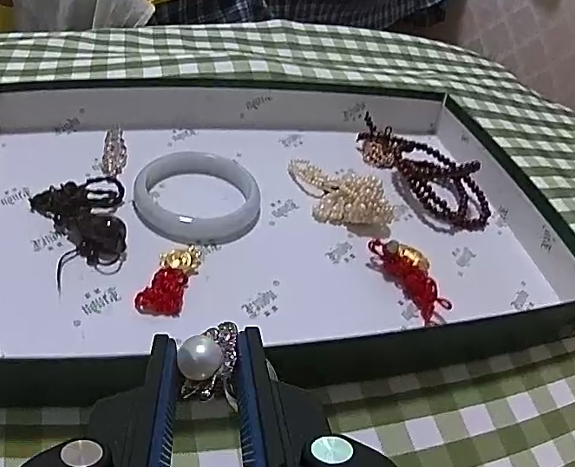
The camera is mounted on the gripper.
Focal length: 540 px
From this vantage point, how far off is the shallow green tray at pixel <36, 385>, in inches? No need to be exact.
7 in

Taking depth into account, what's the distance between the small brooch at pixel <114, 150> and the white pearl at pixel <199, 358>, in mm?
214 mm

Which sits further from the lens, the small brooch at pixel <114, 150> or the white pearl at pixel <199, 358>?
the small brooch

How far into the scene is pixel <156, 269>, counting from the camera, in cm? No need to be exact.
25 cm

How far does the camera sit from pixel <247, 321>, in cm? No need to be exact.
24 cm

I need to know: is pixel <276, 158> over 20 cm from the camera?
yes

